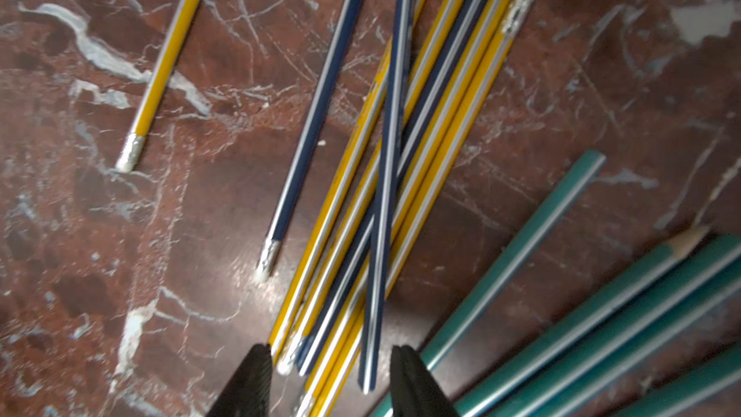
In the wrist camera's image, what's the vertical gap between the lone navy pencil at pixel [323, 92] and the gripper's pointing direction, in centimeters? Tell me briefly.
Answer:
Estimate: 6.0 cm up.
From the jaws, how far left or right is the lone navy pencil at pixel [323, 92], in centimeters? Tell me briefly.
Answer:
For the lone navy pencil at pixel [323, 92]: 0.4 cm to the left.
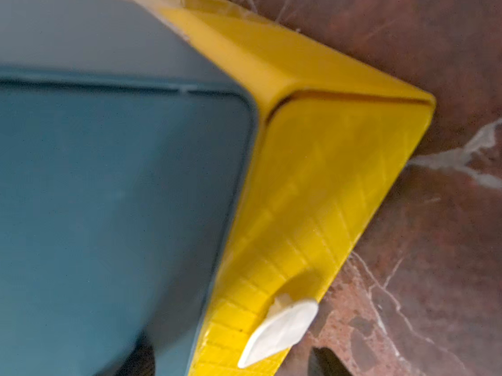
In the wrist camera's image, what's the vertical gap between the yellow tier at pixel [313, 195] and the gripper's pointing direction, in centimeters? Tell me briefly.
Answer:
Estimate: 4.5 cm up.
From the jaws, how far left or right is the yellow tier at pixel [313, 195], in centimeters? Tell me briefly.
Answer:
For the yellow tier at pixel [313, 195]: 2.4 cm to the right.
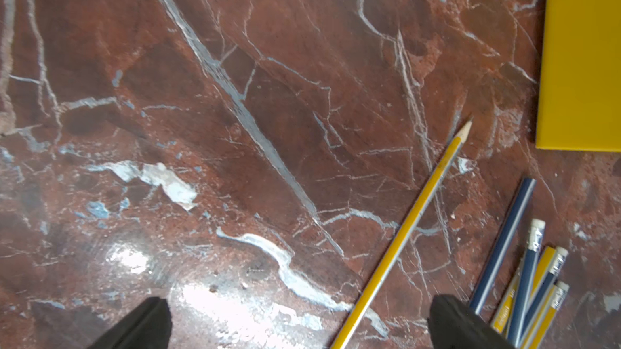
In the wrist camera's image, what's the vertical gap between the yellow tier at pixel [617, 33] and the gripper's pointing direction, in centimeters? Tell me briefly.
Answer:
Estimate: 7.8 cm up.
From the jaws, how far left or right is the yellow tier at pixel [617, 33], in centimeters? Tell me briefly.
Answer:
For the yellow tier at pixel [617, 33]: 16.6 cm to the right.
